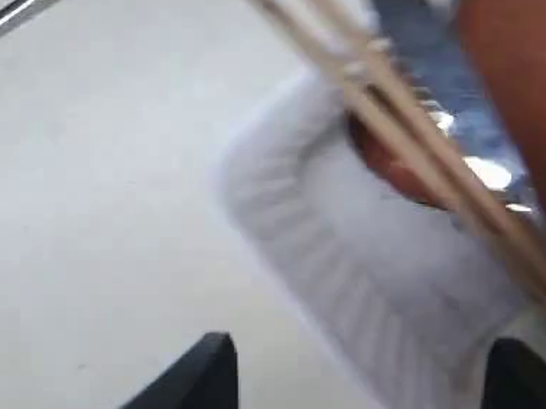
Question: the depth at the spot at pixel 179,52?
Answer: approximately 11.2 in

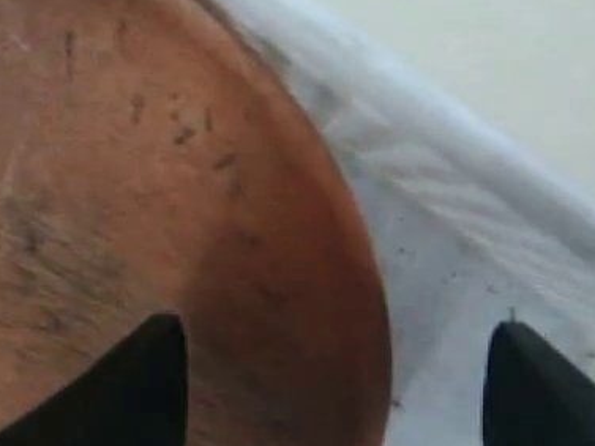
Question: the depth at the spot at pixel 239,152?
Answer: approximately 5.0 in

